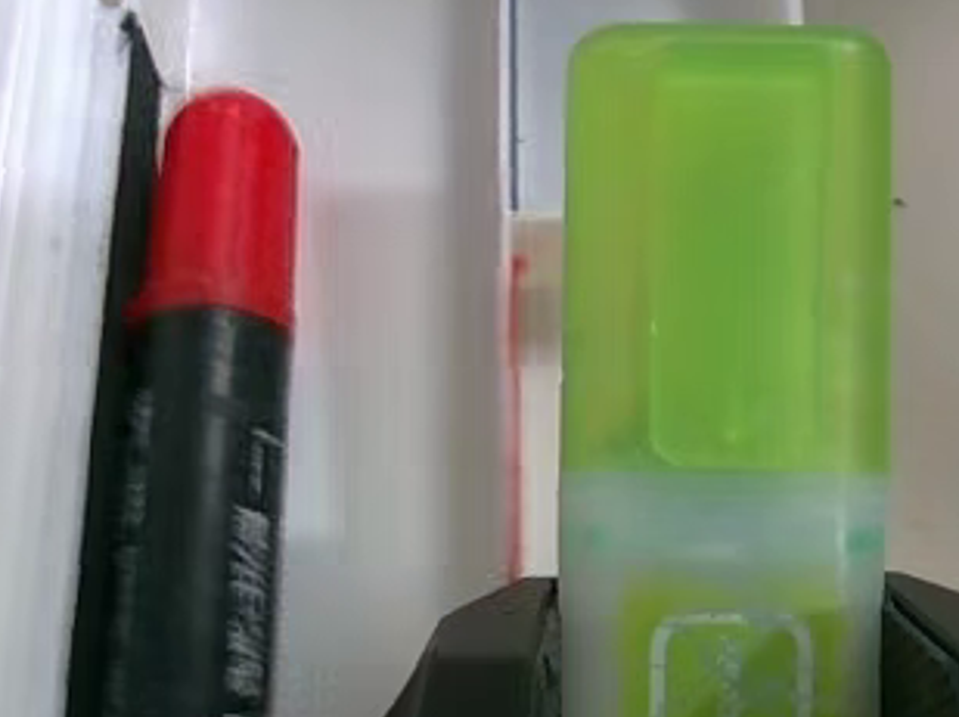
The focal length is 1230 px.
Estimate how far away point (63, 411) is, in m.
0.130
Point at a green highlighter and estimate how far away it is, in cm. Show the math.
Position in the image: (727, 550)
Endpoints: (567, 641), (877, 645)
Apparent size = sqrt((877 - 567)^2 + (645 - 641)^2) = 310 px
Physical size ≈ 2.2 cm
Depth = focal length * physical size / apparent size = 1230 * 2.2 / 310 = 8.7 cm
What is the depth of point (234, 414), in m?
0.132
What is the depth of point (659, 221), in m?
0.086
